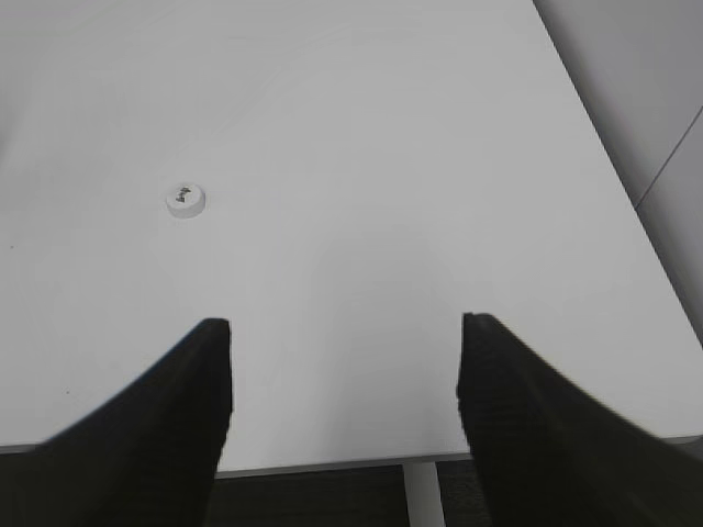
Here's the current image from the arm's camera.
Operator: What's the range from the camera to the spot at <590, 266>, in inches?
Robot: It's 17.1 inches away.
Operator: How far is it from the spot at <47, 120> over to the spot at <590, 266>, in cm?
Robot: Somewhere around 49.9 centimetres.
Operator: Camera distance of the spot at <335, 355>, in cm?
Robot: That's 38.4 centimetres.
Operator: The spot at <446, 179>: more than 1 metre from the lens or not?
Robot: Nope.
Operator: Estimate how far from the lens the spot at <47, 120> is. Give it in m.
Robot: 0.508 metres or so.
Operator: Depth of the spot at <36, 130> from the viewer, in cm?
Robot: Close to 50.1 centimetres.
